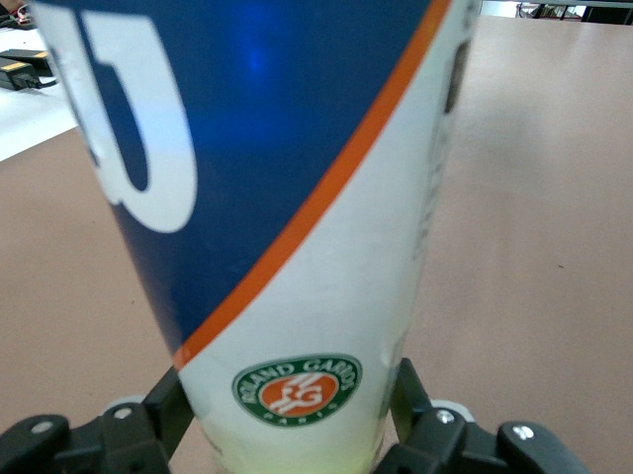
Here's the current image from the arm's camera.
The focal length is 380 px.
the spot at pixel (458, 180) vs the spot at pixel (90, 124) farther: The spot at pixel (458, 180).
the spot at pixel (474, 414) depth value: 21.2 centimetres.
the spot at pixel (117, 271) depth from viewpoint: 29.8 centimetres.
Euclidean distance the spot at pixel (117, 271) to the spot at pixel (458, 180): 32.8 centimetres.
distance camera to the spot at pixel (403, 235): 7.8 centimetres.
